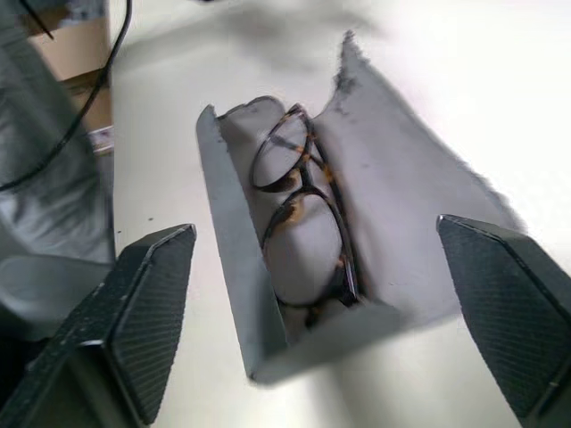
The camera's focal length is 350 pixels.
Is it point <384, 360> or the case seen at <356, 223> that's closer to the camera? point <384, 360>
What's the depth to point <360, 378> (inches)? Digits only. 5.3
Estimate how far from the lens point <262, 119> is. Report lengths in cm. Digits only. 22.8
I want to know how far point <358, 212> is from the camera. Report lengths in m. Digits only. 0.180
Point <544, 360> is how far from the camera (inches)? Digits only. 2.4
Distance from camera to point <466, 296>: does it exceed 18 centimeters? No.
